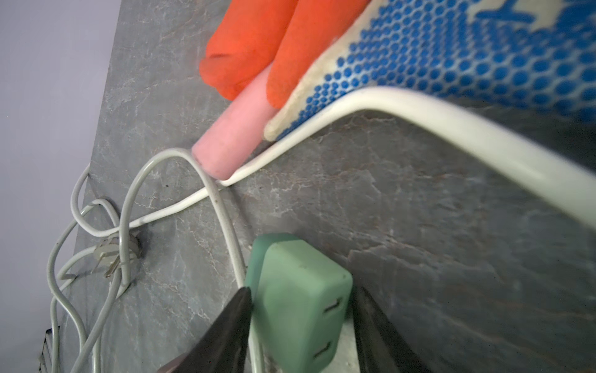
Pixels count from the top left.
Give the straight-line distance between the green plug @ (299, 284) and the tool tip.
1.8 centimetres
